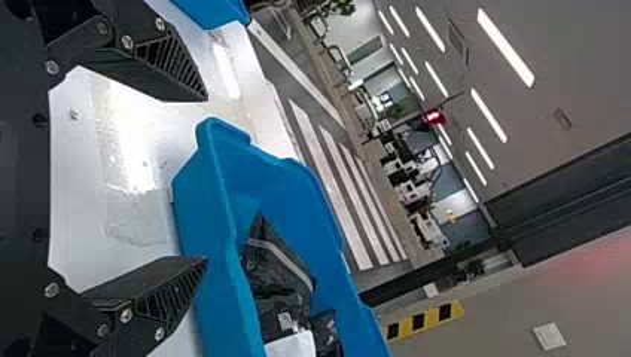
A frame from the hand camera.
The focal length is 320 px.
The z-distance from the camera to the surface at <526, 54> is 13 feet.
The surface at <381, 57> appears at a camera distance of 26 feet.
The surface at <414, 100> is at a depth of 25 feet.
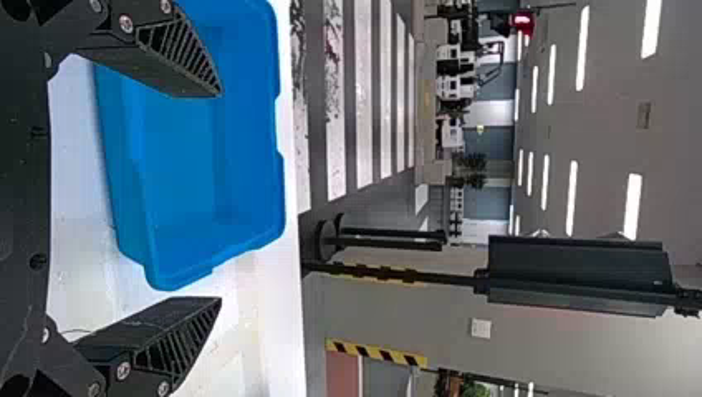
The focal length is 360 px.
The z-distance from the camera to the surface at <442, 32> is 22 feet.
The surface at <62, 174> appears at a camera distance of 1 foot.
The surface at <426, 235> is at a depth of 9 feet.
